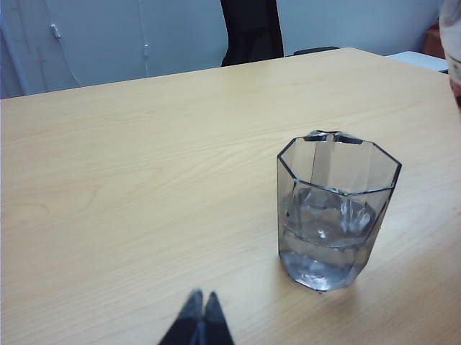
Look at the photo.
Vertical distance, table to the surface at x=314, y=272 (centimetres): 2
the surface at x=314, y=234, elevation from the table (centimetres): 6
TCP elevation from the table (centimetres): 14
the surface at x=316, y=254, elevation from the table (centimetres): 4
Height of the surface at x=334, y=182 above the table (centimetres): 6
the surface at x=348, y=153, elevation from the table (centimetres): 9
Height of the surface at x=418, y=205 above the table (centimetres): 0
